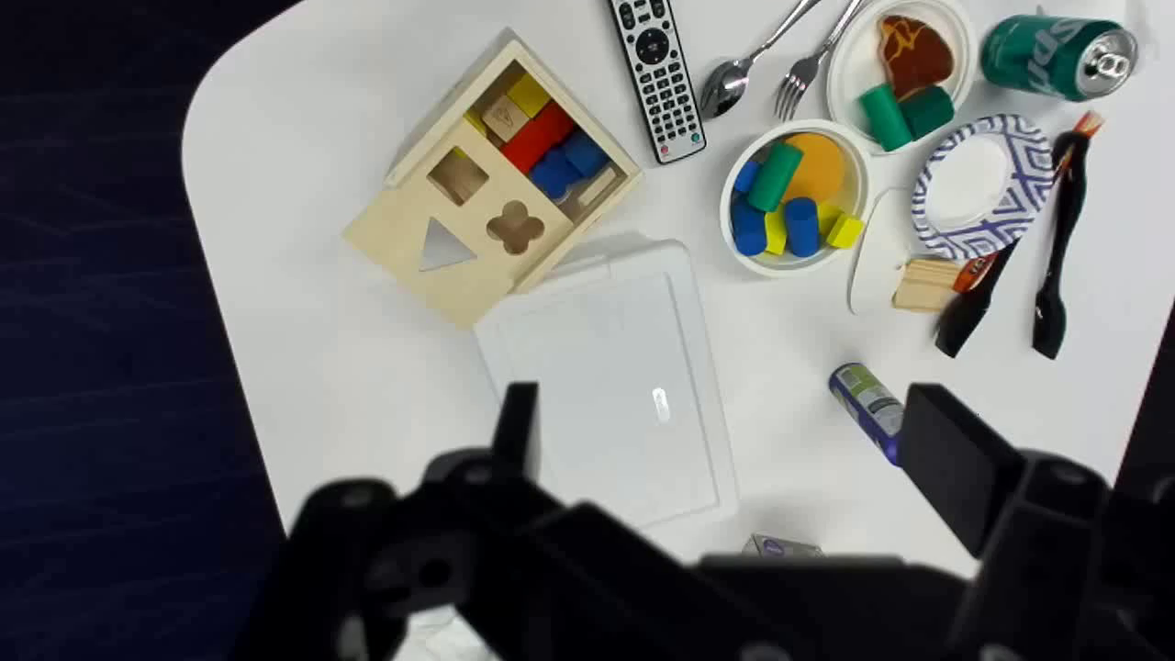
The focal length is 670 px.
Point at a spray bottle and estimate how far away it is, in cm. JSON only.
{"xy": [867, 404], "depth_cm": 74.6}
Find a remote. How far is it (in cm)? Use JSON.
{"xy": [659, 82], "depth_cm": 61.6}
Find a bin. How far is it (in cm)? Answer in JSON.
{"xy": [624, 395], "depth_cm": 65.2}
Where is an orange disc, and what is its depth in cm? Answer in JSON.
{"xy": [822, 165], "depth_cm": 64.2}
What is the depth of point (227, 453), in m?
1.596
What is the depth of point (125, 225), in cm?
134.0
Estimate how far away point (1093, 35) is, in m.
0.548
